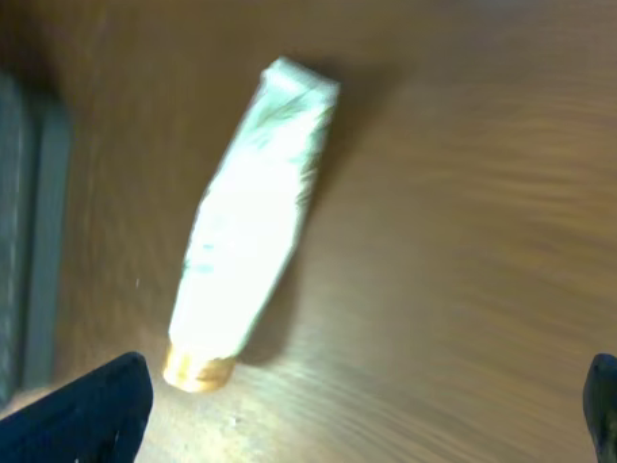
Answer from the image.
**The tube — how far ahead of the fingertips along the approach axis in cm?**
17.9

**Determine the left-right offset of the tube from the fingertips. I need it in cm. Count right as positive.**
-7.4

